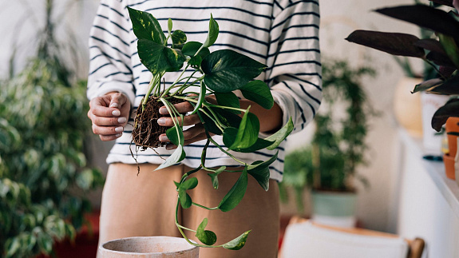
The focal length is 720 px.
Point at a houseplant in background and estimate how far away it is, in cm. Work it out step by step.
Location: (334, 147)
Edge pixels: (321, 222), (348, 64)
Apparent size = √((348 − 321)² + (222 − 64)²) = 160 px
Real size ≈ 77.7 cm
Distance = focal length × real size / apparent size = 720 × 77.7 / 160 = 349.6 cm
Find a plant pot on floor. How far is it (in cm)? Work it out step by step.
Location: (334, 208)
Edge pixels: (312, 204), (355, 212)
Apparent size = √((355 − 312)² + (212 − 204)²) = 44 px
Real size ≈ 21.1 cm
Distance = focal length × real size / apparent size = 720 × 21.1 / 44 = 345.3 cm
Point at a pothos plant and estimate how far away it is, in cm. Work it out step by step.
Location: (211, 116)
Edge pixels: (168, 20), (245, 240)
Apparent size = √((245 − 168)² + (240 − 20)²) = 233 px
Real size ≈ 38.9 cm
Distance = focal length × real size / apparent size = 720 × 38.9 / 233 = 120.2 cm
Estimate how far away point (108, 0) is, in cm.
157.3
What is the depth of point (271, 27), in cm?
148.9
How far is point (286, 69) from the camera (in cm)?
146.4
